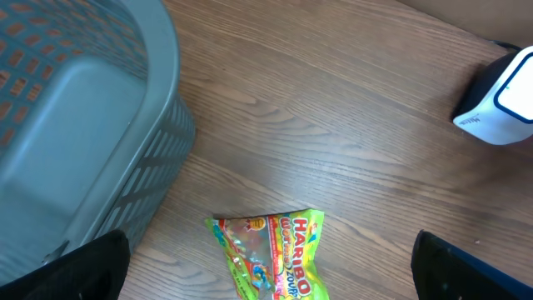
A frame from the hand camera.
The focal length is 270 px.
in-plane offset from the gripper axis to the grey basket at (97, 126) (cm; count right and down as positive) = (-27.7, 8.1)
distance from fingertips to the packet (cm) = 30.8
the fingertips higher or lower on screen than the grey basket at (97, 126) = lower
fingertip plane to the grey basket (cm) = 33.4
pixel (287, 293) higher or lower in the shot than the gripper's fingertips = lower
